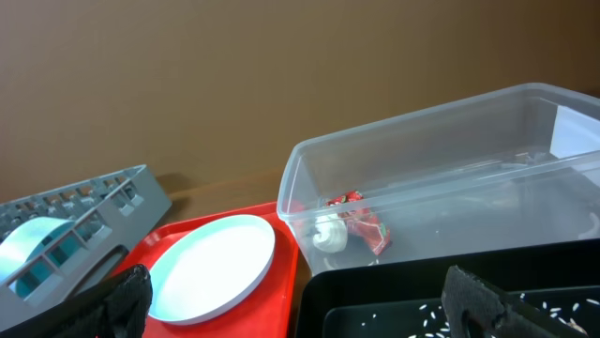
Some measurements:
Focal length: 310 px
the plate at x=211, y=268 or the red serving tray at x=257, y=318 nearest fingertips = The red serving tray
